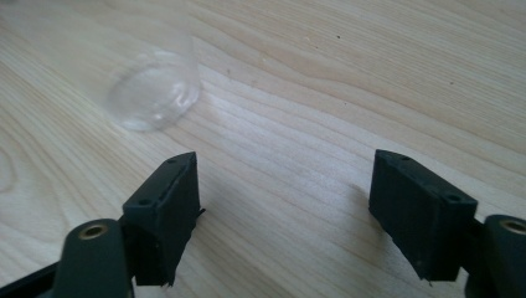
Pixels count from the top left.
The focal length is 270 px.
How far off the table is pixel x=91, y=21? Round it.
Pixel x=91, y=21 is 0 cm above the table.
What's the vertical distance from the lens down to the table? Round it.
The camera is 10 cm above the table.
